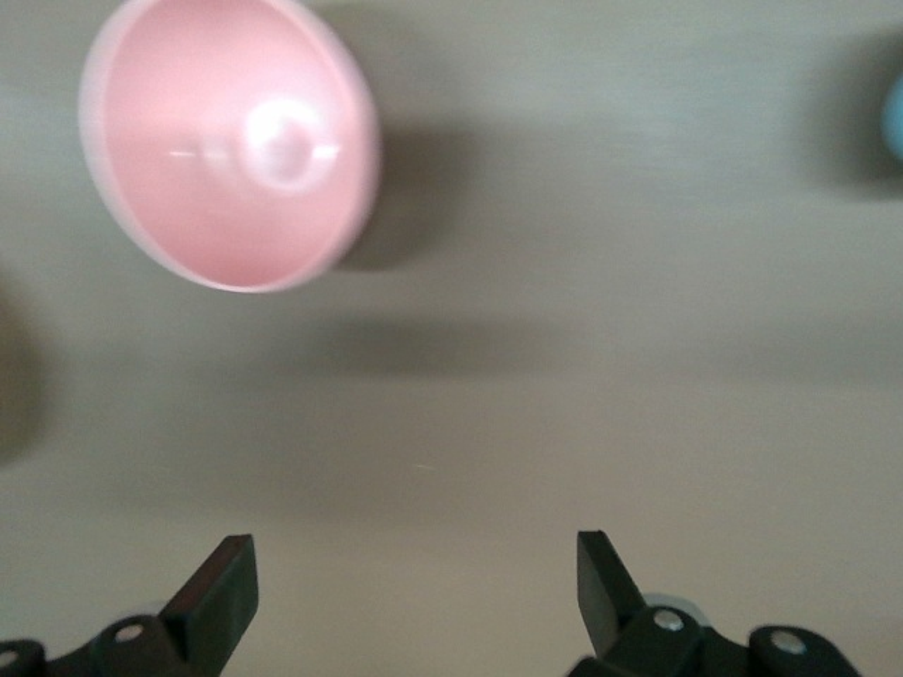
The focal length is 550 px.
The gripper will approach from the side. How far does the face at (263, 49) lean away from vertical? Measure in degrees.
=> 47
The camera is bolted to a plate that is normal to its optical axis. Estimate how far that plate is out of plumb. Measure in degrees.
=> 69
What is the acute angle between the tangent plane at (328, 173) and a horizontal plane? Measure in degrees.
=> 22
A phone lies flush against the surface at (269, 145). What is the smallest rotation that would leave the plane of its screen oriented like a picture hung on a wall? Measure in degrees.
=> 85
